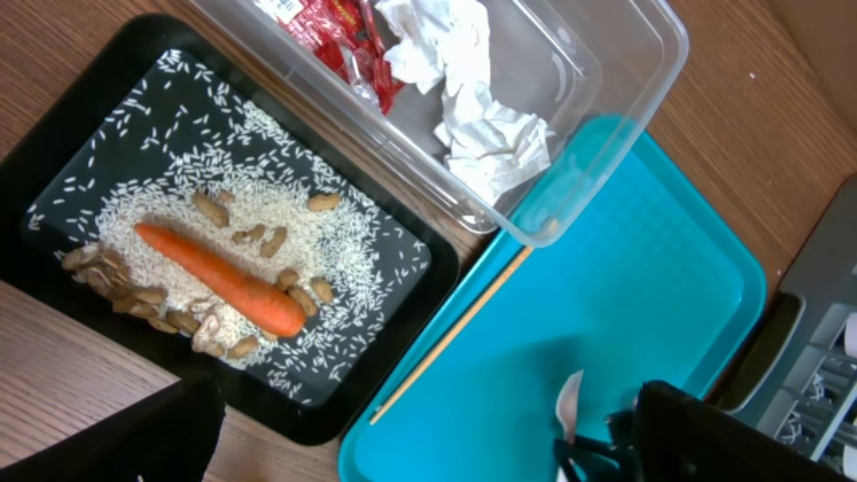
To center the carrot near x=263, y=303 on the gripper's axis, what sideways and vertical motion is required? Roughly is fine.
Move the gripper 0.12m left and 0.10m down.
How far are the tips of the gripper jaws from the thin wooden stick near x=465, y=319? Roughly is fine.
About 0.29m from the thin wooden stick near x=465, y=319.
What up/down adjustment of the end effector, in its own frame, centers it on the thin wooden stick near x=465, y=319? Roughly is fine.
You'd move 0.16m down.
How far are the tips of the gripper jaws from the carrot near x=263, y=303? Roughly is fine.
About 0.24m from the carrot near x=263, y=303.
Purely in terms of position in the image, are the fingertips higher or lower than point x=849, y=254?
The fingertips are lower in the image.
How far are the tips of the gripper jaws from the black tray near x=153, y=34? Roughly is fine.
About 0.31m from the black tray near x=153, y=34.
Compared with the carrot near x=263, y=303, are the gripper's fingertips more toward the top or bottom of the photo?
The gripper's fingertips are closer to the bottom edge than the carrot near x=263, y=303.
